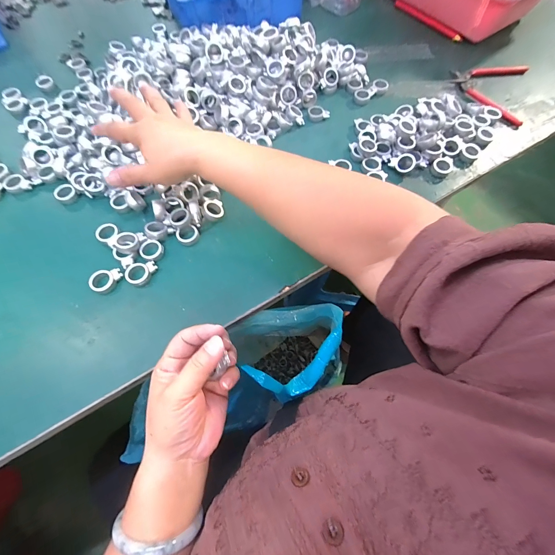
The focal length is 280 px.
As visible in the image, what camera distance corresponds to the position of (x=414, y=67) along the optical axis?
483 millimetres

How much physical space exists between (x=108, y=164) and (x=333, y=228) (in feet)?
1.048

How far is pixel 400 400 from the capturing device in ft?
0.635

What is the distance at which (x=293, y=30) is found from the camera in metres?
0.426

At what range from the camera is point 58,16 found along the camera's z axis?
0.544 meters

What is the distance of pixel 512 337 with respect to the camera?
0.493 ft

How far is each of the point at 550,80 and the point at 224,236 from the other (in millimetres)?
638

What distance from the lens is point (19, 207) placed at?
1.193 feet

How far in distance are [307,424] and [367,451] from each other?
5.8cm

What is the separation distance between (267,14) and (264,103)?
25.9cm

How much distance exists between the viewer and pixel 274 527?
0.175 metres

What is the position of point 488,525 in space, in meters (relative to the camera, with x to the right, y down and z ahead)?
(0.100, 0.118, 0.132)

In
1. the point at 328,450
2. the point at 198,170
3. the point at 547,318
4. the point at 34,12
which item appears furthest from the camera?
the point at 34,12

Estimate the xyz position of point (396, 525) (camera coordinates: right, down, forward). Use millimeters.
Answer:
(68, 141, 158)

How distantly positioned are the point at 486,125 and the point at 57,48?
0.738m

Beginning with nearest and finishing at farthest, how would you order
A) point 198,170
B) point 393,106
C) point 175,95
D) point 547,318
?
point 547,318, point 198,170, point 175,95, point 393,106

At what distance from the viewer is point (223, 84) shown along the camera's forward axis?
39.6 centimetres

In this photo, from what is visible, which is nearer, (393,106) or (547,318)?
(547,318)

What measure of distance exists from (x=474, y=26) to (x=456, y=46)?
33 millimetres

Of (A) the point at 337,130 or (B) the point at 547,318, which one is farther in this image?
(A) the point at 337,130

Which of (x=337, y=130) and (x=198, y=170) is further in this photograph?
(x=337, y=130)

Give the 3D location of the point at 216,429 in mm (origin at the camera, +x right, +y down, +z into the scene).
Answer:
(-53, 132, 240)

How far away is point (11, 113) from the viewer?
0.432 m
